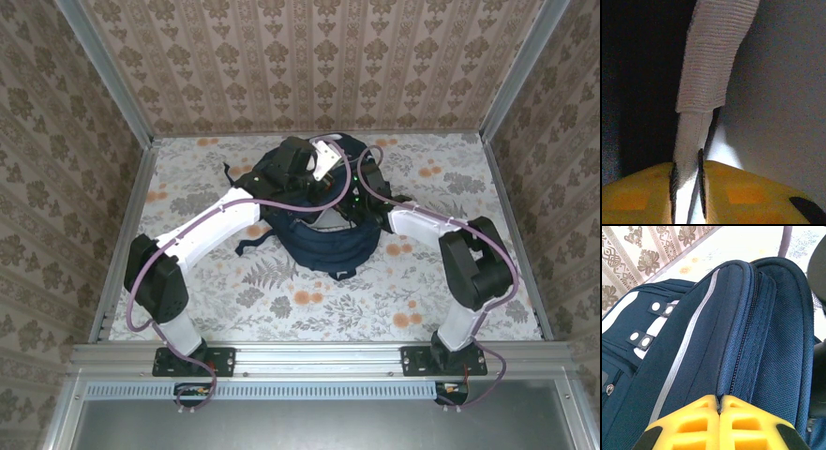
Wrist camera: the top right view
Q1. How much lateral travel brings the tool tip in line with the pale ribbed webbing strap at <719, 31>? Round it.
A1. right: 1 cm

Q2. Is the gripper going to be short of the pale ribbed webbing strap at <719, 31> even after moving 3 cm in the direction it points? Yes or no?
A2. no

